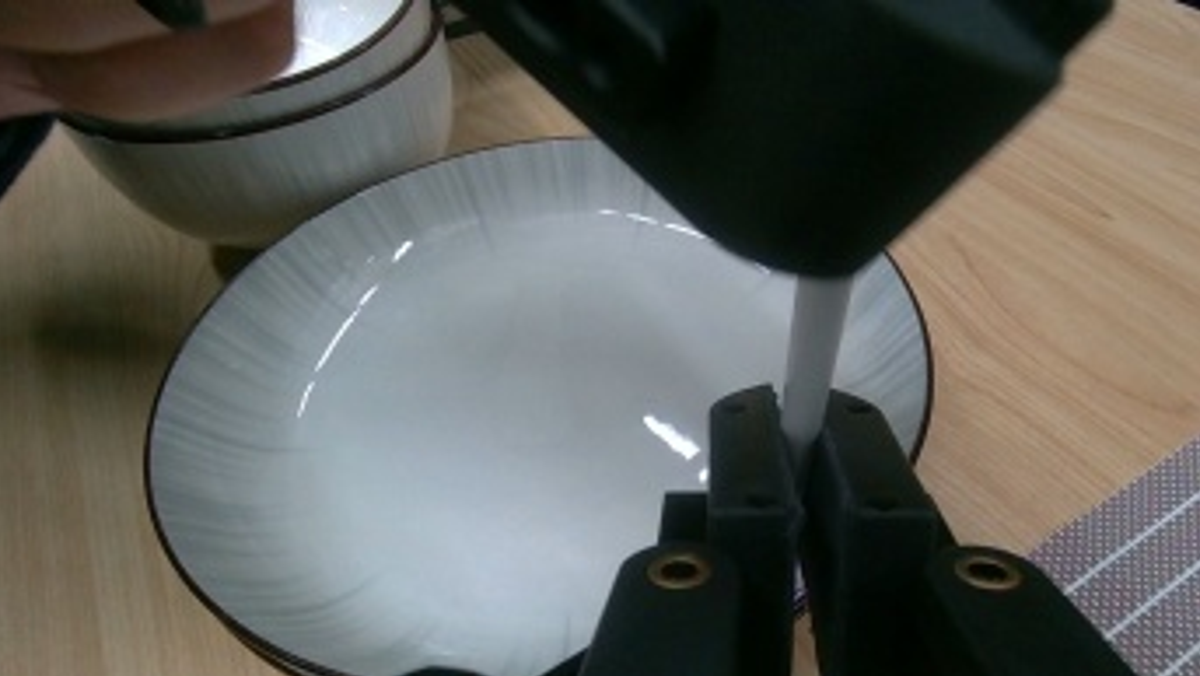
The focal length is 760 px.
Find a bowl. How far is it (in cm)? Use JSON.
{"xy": [232, 183], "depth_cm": 21.1}
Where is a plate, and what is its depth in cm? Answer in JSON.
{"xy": [453, 369], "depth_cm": 21.4}
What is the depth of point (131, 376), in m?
0.231
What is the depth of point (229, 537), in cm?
16.0
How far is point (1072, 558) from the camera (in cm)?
18.5
